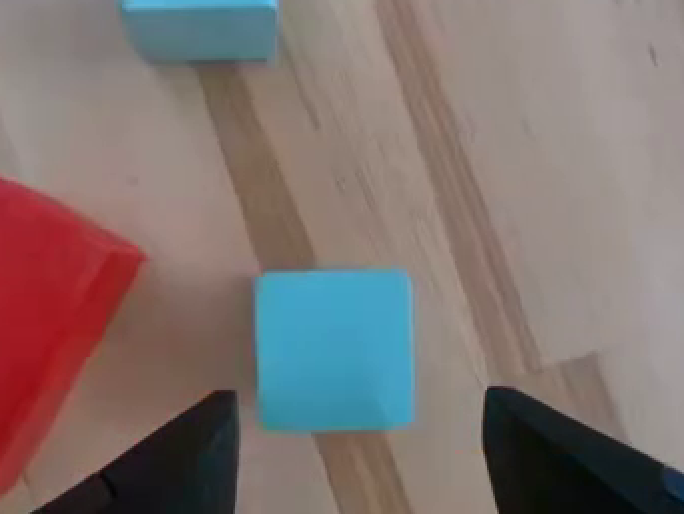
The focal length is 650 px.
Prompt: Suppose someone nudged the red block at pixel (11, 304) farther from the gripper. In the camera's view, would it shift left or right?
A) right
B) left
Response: B

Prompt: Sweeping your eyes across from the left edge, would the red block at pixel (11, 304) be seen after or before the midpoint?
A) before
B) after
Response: A

